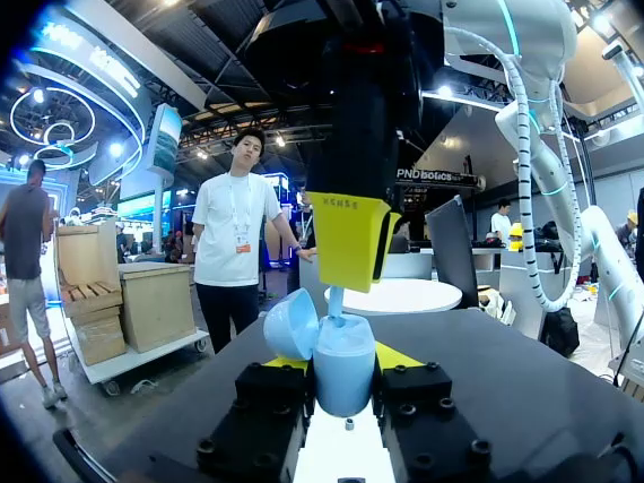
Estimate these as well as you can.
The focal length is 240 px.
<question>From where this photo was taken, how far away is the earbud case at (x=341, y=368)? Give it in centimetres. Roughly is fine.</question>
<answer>8 centimetres</answer>
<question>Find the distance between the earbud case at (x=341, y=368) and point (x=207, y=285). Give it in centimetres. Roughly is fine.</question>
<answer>121 centimetres</answer>
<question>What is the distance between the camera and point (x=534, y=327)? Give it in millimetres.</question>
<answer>1211 millimetres</answer>
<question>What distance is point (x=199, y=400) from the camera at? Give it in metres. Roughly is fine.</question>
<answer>0.25 metres</answer>
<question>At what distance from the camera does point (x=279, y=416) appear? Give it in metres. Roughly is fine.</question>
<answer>0.06 metres</answer>
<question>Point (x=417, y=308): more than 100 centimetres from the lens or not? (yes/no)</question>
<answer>no</answer>
